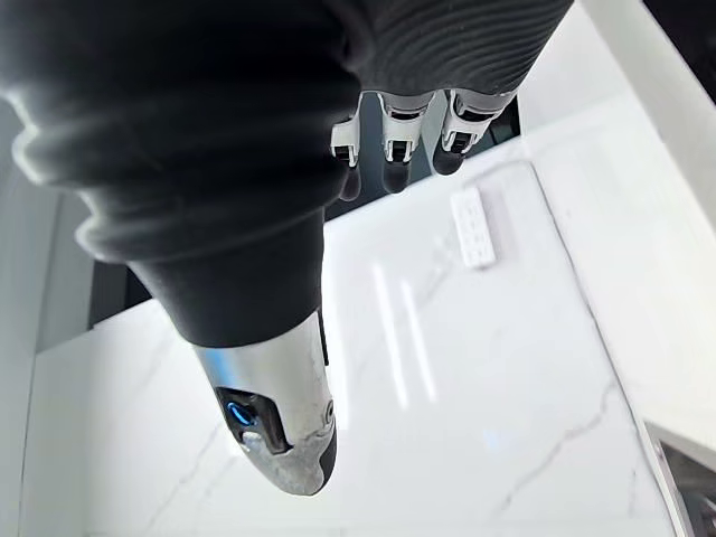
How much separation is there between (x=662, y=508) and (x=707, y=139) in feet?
2.273

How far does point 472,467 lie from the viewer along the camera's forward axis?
72.5 centimetres

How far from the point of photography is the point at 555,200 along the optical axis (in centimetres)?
56.2

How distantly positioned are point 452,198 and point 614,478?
26.50 inches

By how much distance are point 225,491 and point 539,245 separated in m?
1.035

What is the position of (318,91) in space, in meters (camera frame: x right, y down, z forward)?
(-0.004, -0.028, 0.050)

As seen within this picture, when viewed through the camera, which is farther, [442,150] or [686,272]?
[686,272]

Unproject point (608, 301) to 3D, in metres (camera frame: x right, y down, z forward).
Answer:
(0.378, 0.028, 0.492)

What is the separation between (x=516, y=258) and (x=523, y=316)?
13.3 cm

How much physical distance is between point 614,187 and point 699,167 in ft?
0.425

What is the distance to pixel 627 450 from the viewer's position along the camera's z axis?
0.612 m

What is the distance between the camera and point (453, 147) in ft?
0.504

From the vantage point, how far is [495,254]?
80.6cm

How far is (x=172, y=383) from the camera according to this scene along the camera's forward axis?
3.693ft

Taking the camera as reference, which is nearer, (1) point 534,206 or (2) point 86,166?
(2) point 86,166

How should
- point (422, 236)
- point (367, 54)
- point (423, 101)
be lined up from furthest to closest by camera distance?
point (422, 236) > point (423, 101) > point (367, 54)

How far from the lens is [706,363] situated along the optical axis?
24.7cm

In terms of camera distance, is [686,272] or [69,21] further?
[686,272]

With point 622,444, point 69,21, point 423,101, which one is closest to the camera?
point 69,21

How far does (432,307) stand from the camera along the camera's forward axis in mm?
846

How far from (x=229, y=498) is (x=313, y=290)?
1.095 meters

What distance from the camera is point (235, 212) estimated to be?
0.047 m

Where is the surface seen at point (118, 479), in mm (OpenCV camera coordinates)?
(-762, 653, 1114)
